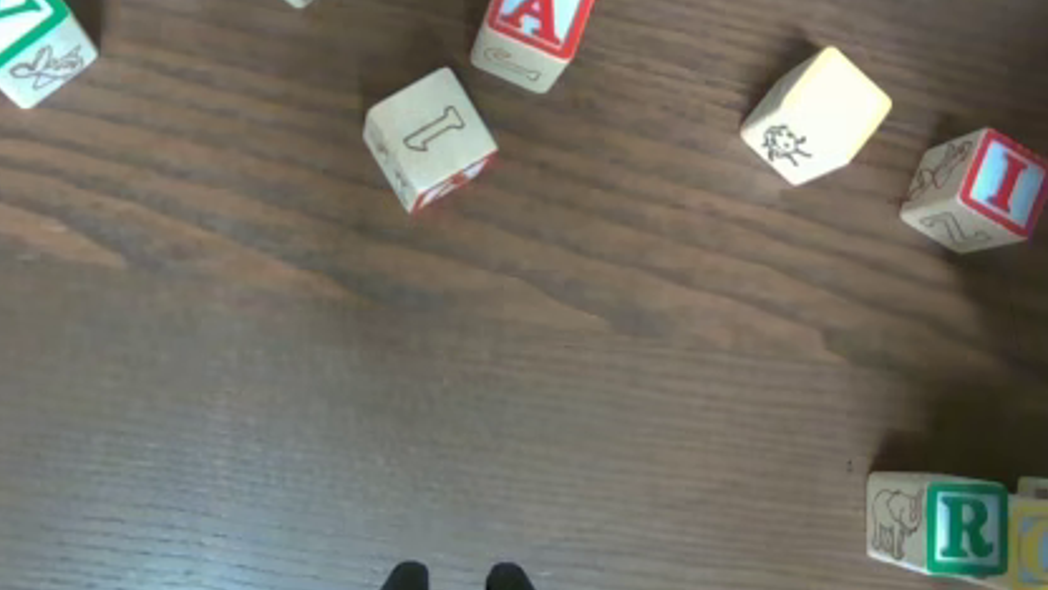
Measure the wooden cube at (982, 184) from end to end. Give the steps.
Real size ≈ 4.1 cm
Endpoints: (951, 248), (1006, 137)
Size in pixels = sqrt((1006 - 951)^2 + (248 - 137)^2) = 124 px
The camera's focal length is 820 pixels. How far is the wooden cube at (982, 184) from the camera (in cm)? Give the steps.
Depth = focal length * real size / size in pixels = 820 * 4.1 / 124 = 27.1 cm
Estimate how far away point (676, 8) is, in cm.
29.4
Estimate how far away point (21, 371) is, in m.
0.253
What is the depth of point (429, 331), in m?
0.272
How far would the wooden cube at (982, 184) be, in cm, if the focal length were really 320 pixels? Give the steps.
Depth = focal length * real size / size in pixels = 320 * 4.1 / 124 = 10.6 cm
